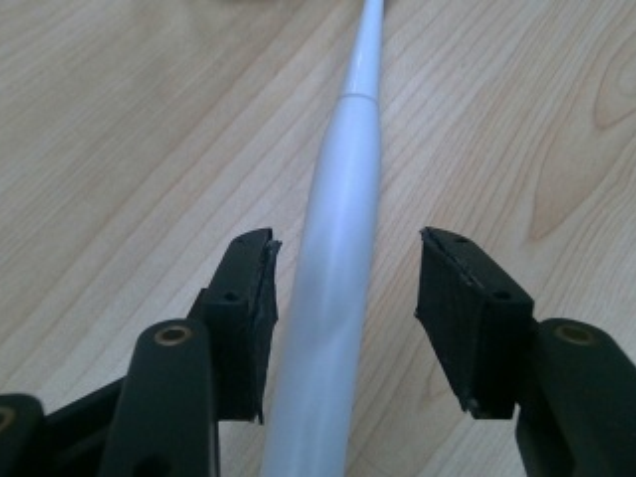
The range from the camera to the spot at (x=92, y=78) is 6.8 inches.
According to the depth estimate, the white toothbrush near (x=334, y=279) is 5.6 inches from the camera.
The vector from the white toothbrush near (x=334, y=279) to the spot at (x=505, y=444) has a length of 3.2 inches.
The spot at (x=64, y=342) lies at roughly 5.9 inches from the camera.
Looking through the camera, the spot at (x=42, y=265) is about 6.2 inches away.
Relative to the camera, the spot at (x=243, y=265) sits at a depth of 3.3 inches.
